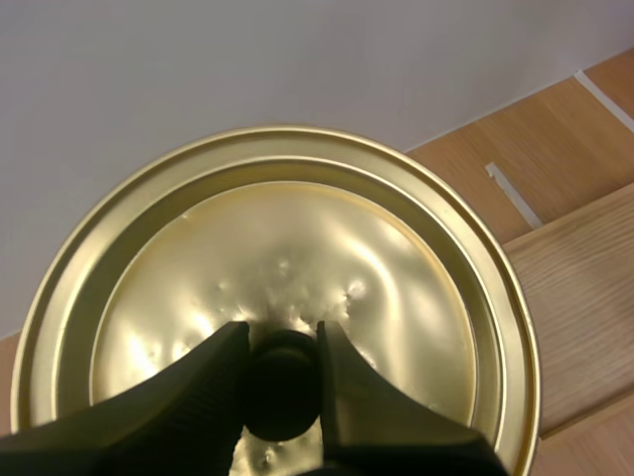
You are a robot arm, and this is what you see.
In this image, the depth of the point at (97, 229) is roughly 13 cm.
The distance between the camera and the point at (315, 25) comes out to 26 cm.
When the point at (501, 323) and the point at (61, 68) are compared by camera distance, the farther is the point at (61, 68).
The camera is separated from the point at (256, 265) by 14 cm.
In this image, the depth of the point at (256, 172) is roughly 14 cm.
